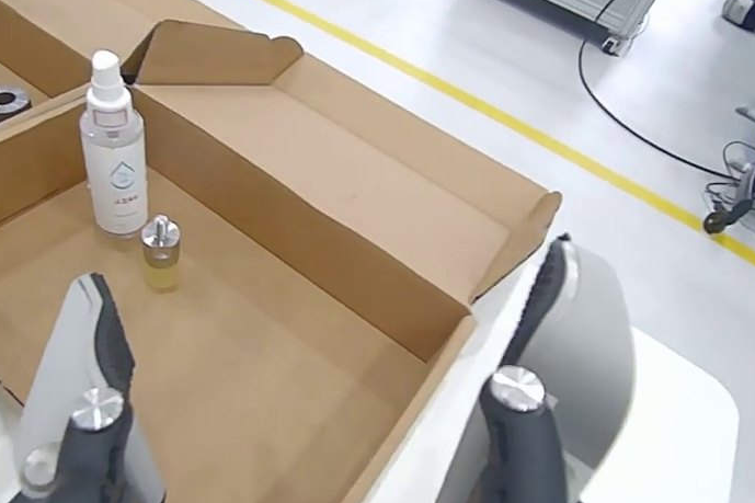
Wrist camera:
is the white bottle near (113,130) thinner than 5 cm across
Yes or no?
yes
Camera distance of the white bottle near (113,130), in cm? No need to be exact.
around 34 cm
